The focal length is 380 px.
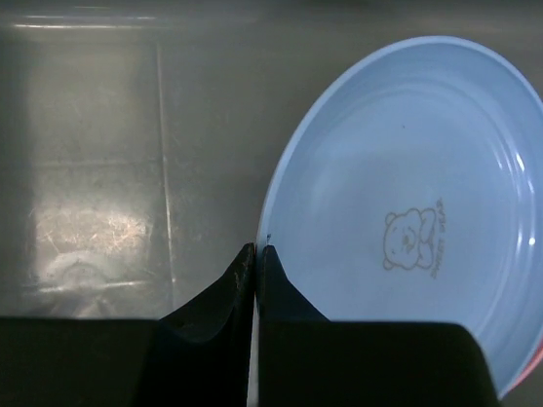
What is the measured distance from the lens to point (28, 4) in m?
0.20

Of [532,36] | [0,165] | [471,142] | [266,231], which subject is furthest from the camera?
[532,36]

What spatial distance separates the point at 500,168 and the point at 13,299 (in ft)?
0.88

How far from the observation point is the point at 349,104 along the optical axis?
6.12 inches

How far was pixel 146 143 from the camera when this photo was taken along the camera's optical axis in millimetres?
218

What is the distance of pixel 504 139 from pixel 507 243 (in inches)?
2.11

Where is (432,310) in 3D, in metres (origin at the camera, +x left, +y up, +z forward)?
(-0.079, -0.052, 0.186)

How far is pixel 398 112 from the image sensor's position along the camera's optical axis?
0.17 m

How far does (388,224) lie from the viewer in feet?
0.57

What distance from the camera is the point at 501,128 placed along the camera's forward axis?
18.2 centimetres

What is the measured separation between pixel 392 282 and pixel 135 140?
157mm

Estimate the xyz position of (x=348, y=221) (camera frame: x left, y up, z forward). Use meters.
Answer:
(-0.034, -0.008, 0.168)

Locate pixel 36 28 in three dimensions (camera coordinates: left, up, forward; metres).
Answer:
(0.126, 0.094, 0.204)

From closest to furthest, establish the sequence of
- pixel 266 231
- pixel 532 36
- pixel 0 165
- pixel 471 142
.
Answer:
pixel 266 231
pixel 471 142
pixel 0 165
pixel 532 36

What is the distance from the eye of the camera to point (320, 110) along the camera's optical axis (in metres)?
0.15

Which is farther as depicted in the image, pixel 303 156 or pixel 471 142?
pixel 471 142

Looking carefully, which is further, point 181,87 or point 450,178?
point 181,87

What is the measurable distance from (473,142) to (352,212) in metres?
0.07

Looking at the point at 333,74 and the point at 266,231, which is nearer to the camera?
the point at 266,231

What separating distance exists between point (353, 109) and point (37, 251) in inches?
7.31

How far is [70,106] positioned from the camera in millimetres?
210

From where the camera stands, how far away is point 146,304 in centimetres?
22.4

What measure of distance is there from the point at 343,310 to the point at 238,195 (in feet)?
0.31
